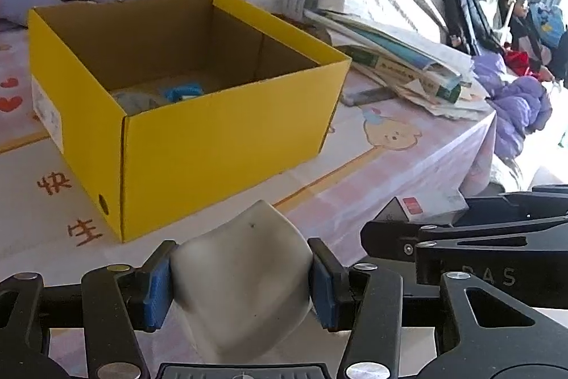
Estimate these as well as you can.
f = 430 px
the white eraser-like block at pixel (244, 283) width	43 mm
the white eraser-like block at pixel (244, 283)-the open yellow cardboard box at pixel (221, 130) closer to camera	the white eraser-like block
